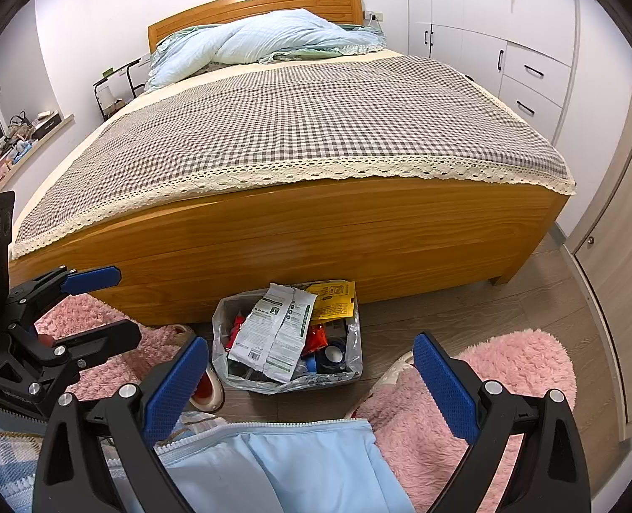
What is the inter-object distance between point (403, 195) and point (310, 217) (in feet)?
0.445

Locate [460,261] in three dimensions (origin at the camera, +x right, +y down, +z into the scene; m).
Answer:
(0.314, 0.010, 0.499)

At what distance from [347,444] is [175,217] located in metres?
0.359

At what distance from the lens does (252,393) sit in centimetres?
55.9

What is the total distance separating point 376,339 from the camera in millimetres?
610

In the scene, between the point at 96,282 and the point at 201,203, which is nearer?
the point at 96,282

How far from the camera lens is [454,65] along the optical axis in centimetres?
114.3

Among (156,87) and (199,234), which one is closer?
(199,234)

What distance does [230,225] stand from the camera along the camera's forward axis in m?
0.360

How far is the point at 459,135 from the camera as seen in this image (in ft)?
1.244

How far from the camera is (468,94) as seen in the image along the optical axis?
54.7 cm

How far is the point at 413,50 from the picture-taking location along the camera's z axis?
1.558 meters

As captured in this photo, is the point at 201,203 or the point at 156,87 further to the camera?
the point at 156,87

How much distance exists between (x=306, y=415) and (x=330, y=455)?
1.253 ft

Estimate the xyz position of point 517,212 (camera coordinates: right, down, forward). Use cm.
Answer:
(39.5, -8.8, 38.7)

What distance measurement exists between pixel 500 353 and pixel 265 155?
1.205 ft

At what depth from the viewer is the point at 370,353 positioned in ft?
1.936
